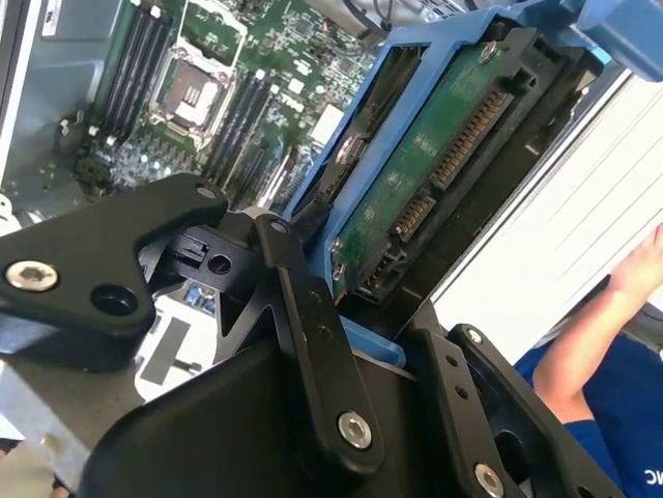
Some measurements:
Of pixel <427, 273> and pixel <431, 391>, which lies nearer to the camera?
pixel <431, 391>
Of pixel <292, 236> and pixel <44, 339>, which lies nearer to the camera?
pixel <44, 339>
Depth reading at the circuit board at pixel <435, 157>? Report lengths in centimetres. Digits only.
10.5
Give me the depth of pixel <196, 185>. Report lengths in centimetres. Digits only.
11.0
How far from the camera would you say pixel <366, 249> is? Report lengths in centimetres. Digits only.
11.8
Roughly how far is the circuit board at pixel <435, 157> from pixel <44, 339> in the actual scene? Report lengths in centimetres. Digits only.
9.1
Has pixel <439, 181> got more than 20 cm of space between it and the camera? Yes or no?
No.
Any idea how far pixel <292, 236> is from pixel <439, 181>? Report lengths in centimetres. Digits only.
4.2
